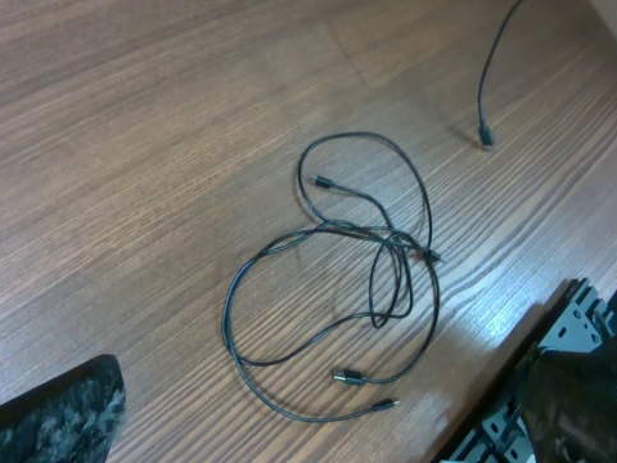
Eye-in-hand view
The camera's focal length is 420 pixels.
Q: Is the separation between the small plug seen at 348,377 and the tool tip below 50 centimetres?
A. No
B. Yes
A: B
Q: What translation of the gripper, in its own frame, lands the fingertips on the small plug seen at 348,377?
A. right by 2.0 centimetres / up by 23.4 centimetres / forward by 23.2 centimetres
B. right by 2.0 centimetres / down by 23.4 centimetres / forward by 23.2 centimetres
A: B
